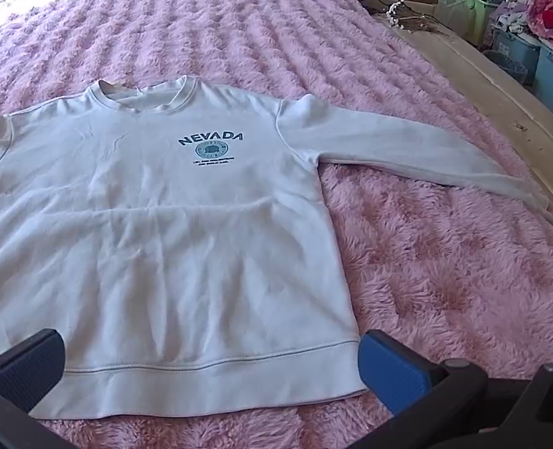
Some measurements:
distance camera to the point at (x=380, y=29): 112.2 cm
camera depth of the sweatshirt at (x=137, y=232): 47.3 cm
the pink bedspread at (x=424, y=262)/the hem at (x=150, y=386) farther from lens: The pink bedspread
sensor-to-point at (x=504, y=36) distance: 203.5 cm
